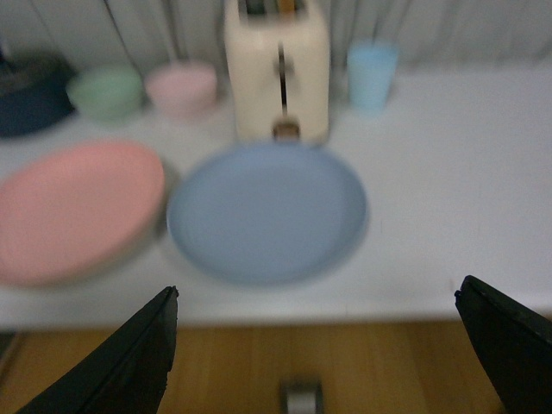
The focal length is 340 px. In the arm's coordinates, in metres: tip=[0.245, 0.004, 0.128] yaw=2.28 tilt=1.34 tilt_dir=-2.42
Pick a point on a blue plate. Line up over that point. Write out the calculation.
Blue plate: pixel (266, 211)
Going straight down, the gripper lands: below the image
Error right in the image ≈ -0.035 m
Error up in the image ≈ 0.266 m
Image right, in the arm's axes = (cos(yaw), sin(yaw)) = (cos(2.28), sin(2.28)) = (-0.651, 0.759)
Image up, in the arm's axes = (-sin(yaw), cos(yaw)) = (-0.759, -0.651)
Move = error right * image right + error up * image up = -0.035 * (-0.651, 0.759) + 0.266 * (-0.759, -0.651) = (-0.179, -0.200) m
New position = tip + move = (0.245, 0.004) + (-0.179, -0.200) = (0.066, -0.196) m
Distance to move = sqrt((-0.179)^2 + (-0.200)^2) = 0.268 m
Lined up to begin with (within 0.02 m)? 0.268 >= 0.02, so no
